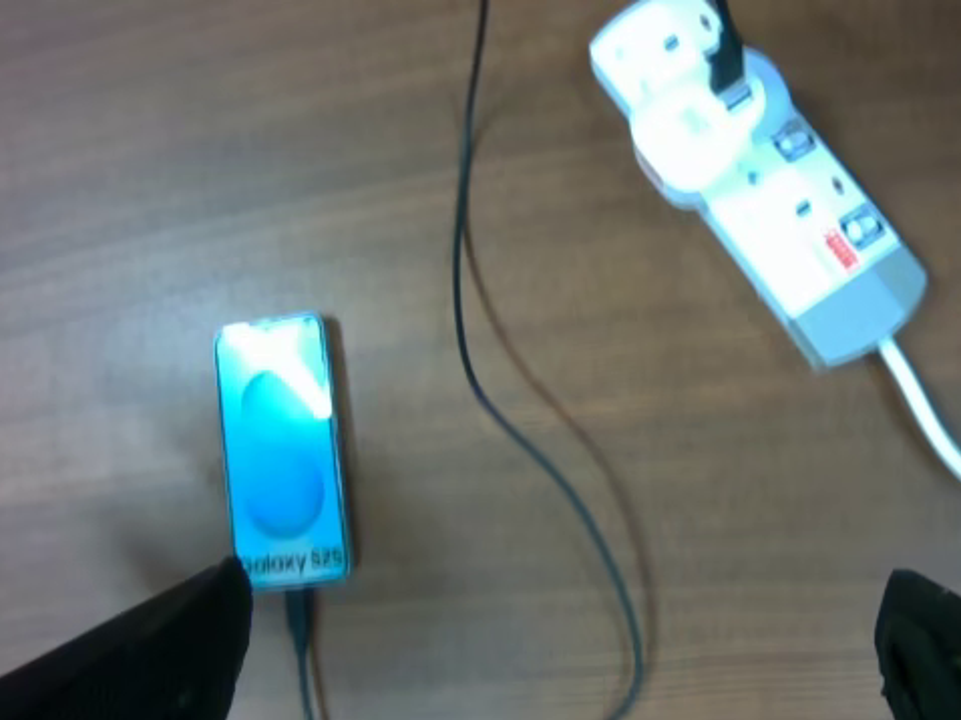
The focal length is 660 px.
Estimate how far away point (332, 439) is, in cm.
35.8
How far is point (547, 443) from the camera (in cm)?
34.6
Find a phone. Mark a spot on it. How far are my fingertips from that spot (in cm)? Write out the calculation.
Where the fingertips would meet: at (563, 600), depth ≈ 9.5 cm
Phone: at (282, 449), depth ≈ 36.2 cm
Ahead = object depth - fingertip depth = 36.2 - 9.5 = 26.7 cm
Right of the fingertips ≈ -15.7 cm
Down from the fingertips ≈ 1.5 cm
Straight-line distance = √(ahead² + right² + down²) = √(26.7² + (-15.7)² + 1.5²) = 31.0 cm
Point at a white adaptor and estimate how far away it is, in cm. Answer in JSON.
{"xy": [738, 161], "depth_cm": 29.6}
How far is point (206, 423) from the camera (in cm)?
37.7
